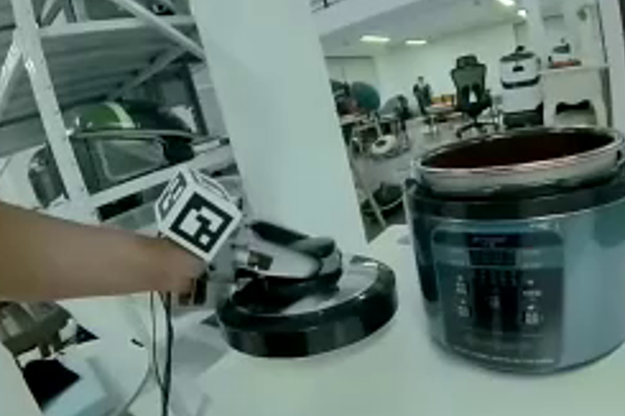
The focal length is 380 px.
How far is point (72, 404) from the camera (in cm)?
62.5
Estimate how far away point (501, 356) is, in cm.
34.0
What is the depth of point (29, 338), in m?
1.213
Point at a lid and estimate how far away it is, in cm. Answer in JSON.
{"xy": [264, 322], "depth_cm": 42.9}
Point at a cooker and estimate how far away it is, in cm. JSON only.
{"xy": [529, 228], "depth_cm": 28.1}
